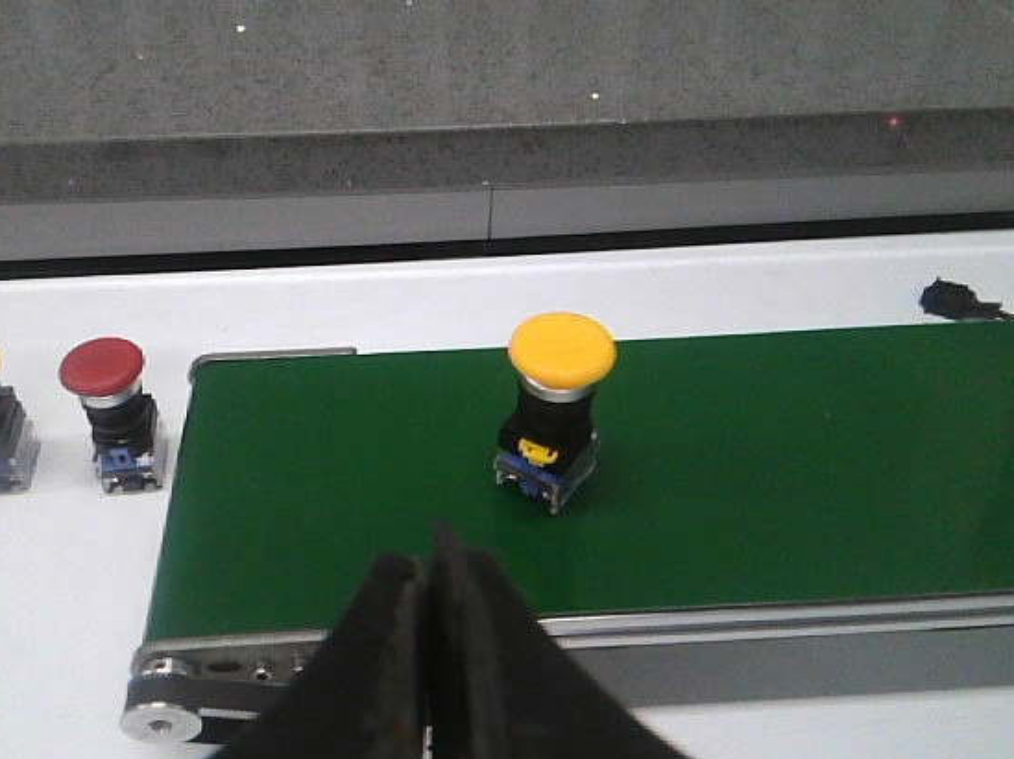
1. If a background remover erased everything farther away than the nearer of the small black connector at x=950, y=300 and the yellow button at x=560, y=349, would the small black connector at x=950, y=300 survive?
No.
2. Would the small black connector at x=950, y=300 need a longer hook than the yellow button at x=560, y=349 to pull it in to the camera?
Yes.
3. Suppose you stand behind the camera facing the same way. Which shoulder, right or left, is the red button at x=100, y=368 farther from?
Right.
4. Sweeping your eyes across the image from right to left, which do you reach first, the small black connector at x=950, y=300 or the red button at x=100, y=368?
The small black connector.
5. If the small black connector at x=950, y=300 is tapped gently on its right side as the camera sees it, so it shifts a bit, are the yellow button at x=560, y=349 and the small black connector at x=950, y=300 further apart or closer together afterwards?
Closer together.
